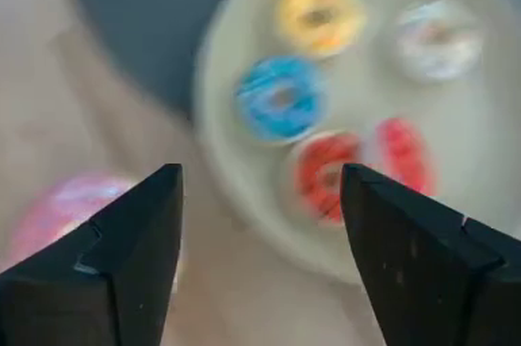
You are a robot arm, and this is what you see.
**Quick one: lateral offset from the jaws to the beige plate located at (x=516, y=129)? I need it in mm. Format: JSON Positive means right.**
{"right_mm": 154}

**How far does the hand need to go straight ahead to be even with the beige plate located at (x=516, y=129)? I need it in mm. Format: JSON**
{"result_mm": 138}

